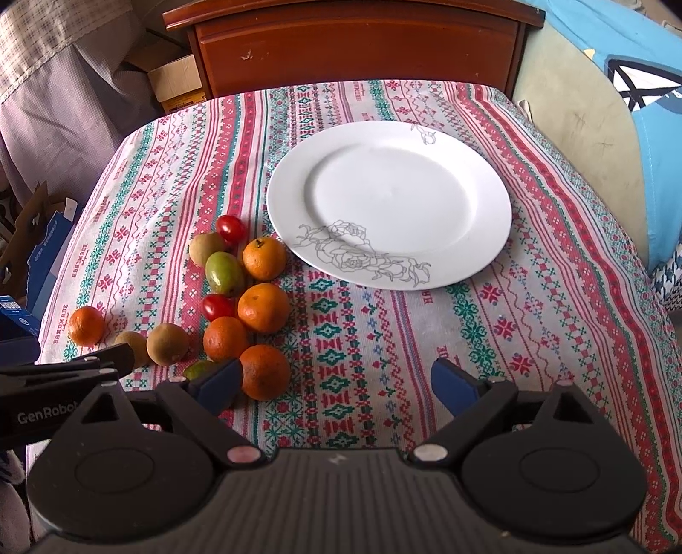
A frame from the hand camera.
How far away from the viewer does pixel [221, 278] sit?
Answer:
20.1cm
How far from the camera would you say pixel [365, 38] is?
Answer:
30.8cm
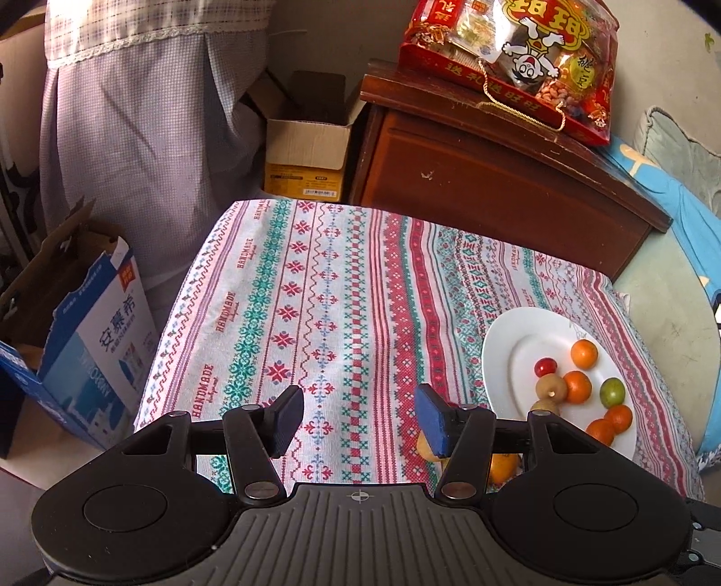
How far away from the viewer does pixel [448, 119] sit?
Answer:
29.3cm
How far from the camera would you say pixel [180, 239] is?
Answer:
45.5cm
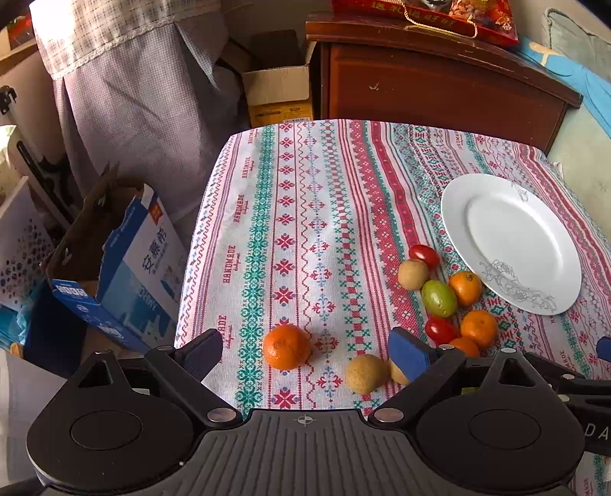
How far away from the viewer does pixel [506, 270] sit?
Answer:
23.8cm
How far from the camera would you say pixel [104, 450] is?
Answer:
3.9cm
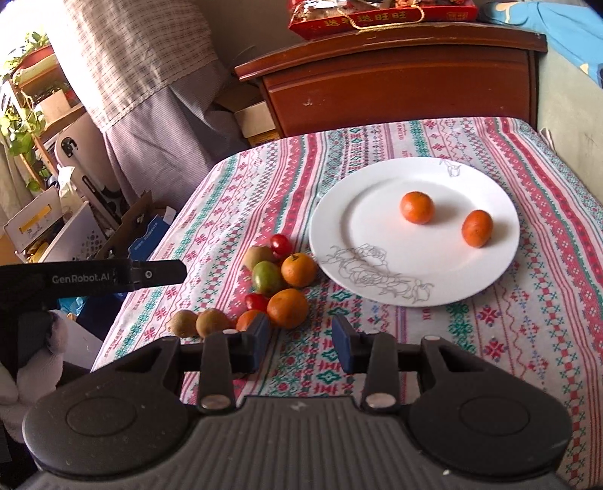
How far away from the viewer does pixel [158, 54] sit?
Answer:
43.3cm
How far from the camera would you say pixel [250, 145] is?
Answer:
65.7cm
